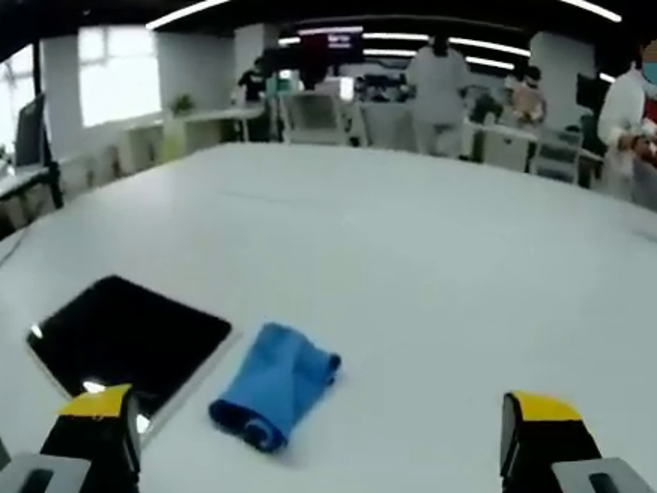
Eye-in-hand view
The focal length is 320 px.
the spot at pixel (75, 182) depth (from camera) (centimetres):
351.6
lens-to-spot at pixel (251, 182) distance (centimetres):
73.4
the spot at pixel (508, 127) vs the spot at pixel (352, 179) farther:
spot at pixel (508, 127)
